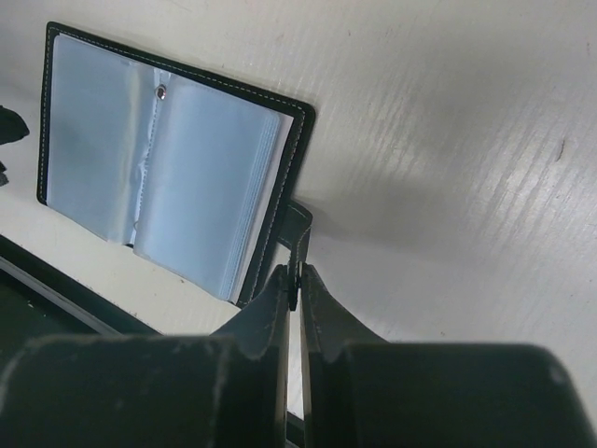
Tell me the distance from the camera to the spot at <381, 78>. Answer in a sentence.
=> The spot at <381, 78> sits about 13.8 cm away.
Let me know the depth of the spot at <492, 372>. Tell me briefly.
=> Maybe 3.1 cm.
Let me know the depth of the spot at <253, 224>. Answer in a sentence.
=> Its depth is about 16.2 cm.
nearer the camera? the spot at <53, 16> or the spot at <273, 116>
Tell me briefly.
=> the spot at <273, 116>
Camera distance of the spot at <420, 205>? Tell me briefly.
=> Estimated at 14.4 cm.
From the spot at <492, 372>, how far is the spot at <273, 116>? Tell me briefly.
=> Roughly 13.4 cm.
